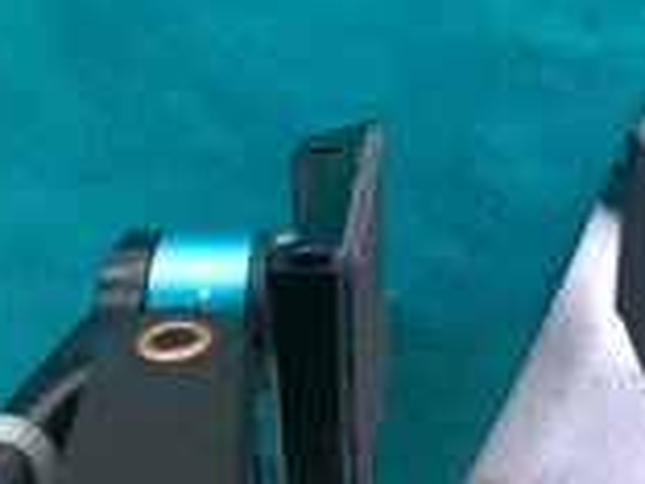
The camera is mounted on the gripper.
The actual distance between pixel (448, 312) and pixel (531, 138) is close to 2.3 centimeters.
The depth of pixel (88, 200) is 11.0 centimeters.
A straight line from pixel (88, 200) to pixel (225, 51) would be 2.5 centimeters long.
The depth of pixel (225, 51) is 11.6 centimeters.
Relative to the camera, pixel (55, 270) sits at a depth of 10.7 centimeters.
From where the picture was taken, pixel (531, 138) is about 10.5 centimeters away.
